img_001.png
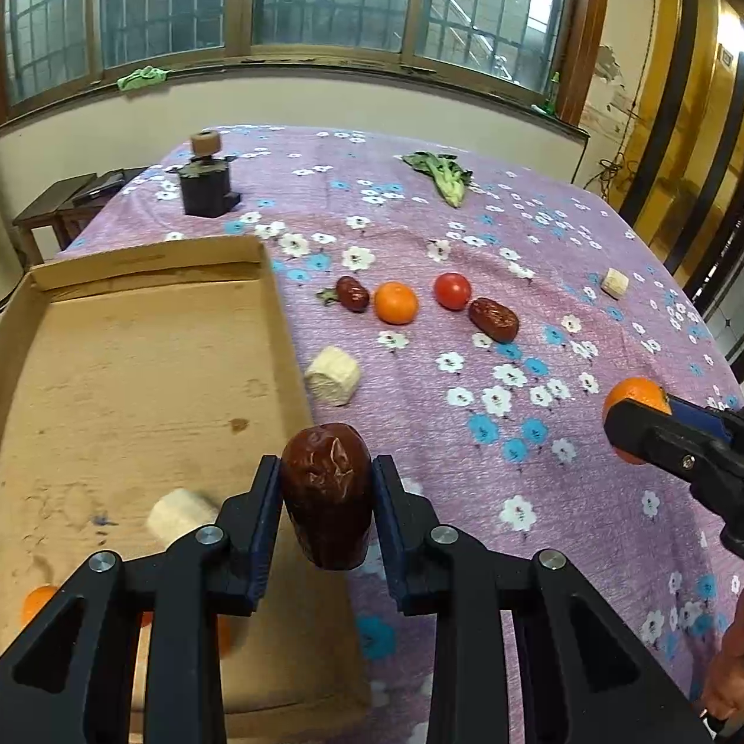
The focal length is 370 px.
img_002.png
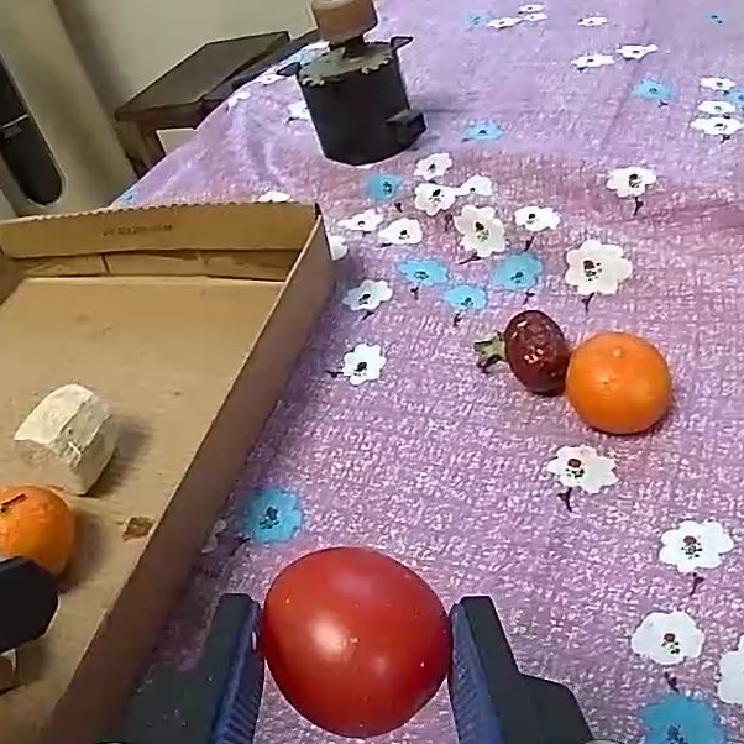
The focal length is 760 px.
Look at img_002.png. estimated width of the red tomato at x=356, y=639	3.1 cm
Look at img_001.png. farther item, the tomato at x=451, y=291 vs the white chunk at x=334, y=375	the tomato
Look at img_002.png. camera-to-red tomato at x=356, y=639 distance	10.9 cm
